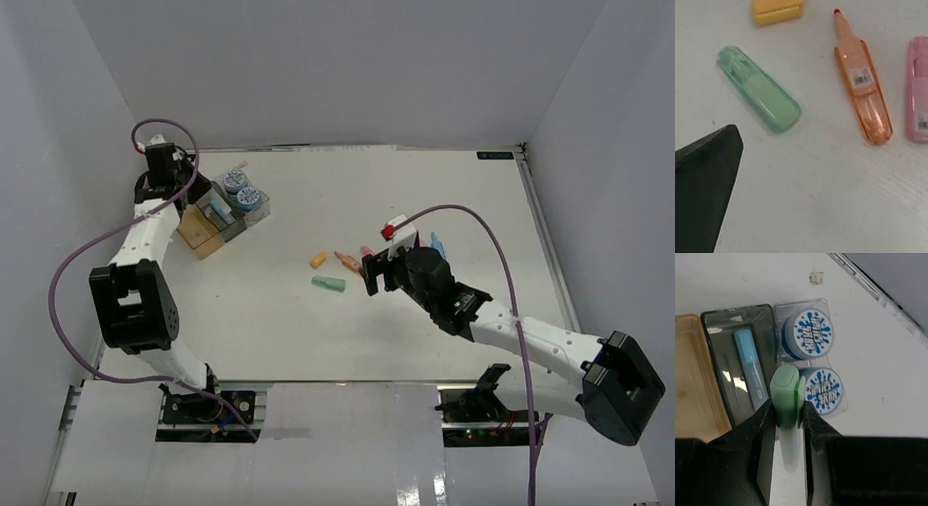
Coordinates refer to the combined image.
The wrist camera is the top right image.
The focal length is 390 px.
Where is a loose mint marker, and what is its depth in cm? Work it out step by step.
Pixel: (759, 102)
Endpoints: (745, 100), (768, 76)
Span in pixels = sqrt((768 - 745)**2 + (100 - 76)**2) = 33 px
Physical span ~ 2.5 cm
Distance from the camera = focal length * physical span / span in pixels = 390 * 2.5 / 33 = 29.5 cm
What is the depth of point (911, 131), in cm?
28.9
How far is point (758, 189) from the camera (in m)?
0.286
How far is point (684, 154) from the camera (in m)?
0.112
